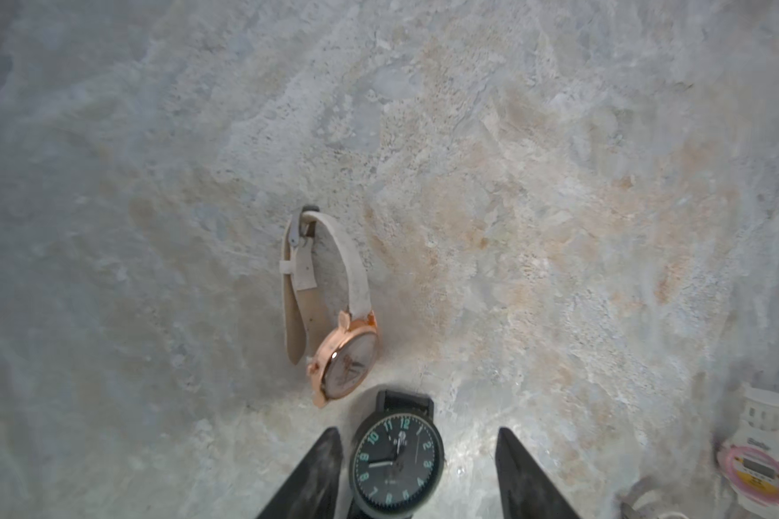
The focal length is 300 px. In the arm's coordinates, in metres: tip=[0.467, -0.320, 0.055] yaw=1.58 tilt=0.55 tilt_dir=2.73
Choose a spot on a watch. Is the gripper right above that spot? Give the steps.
Watch: at (341, 348)
Spot straight below the gripper: (400, 398)
Offset right in the image ≈ -0.025 m
Offset up in the image ≈ 0.026 m
Image right, in the arm's axes = (cos(yaw), sin(yaw)) = (cos(1.58), sin(1.58)) = (-0.009, 1.000)
Image up, in the arm's axes = (-sin(yaw), cos(yaw)) = (-1.000, -0.009)
Move = offset right * image right + offset up * image up = -0.025 * (-0.009, 1.000) + 0.026 * (-1.000, -0.009) = (-0.026, -0.025) m
New position = tip + move = (0.467, -0.320) + (-0.026, -0.025) = (0.441, -0.345) m
Length of the move = sqrt((-0.026)^2 + (-0.025)^2) = 0.036 m
Lined up (within 0.02 m)? 0.036 >= 0.02, so no
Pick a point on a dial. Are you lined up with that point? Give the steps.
Dial: at (397, 460)
Spot straight below the gripper: (400, 398)
Offset right in the image ≈ -0.002 m
Offset up in the image ≈ -0.022 m
Image right, in the arm's axes = (cos(yaw), sin(yaw)) = (cos(1.58), sin(1.58)) = (-0.009, 1.000)
Image up, in the arm's axes = (-sin(yaw), cos(yaw)) = (-1.000, -0.009)
Move = offset right * image right + offset up * image up = -0.002 * (-0.009, 1.000) + (-0.022) * (-1.000, -0.009) = (0.022, -0.002) m
New position = tip + move = (0.467, -0.320) + (0.022, -0.002) = (0.489, -0.322) m
Length of the move = sqrt(0.022^2 + (-0.002)^2) = 0.022 m
Lined up (within 0.02 m)? 0.022 >= 0.02, so no
